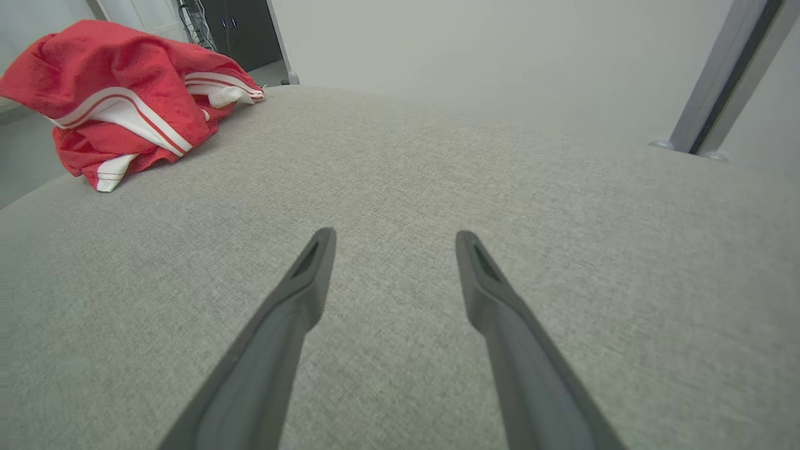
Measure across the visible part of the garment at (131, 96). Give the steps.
True size ≈ 14.1 cm
Opposite edges: (79, 22), (176, 159)
Apparent size = √((176 − 79)² + (159 − 22)²) = 168 px
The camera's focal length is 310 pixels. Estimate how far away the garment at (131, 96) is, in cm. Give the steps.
Distance from the camera = focal length × true size / apparent size = 310 × 14.1 / 168 = 26.0 cm
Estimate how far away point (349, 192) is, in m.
0.224
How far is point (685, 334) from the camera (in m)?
0.126
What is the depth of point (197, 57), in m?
0.305
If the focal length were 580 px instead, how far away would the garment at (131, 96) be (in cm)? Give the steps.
Distance from the camera = focal length × true size / apparent size = 580 × 14.1 / 168 = 48.7 cm
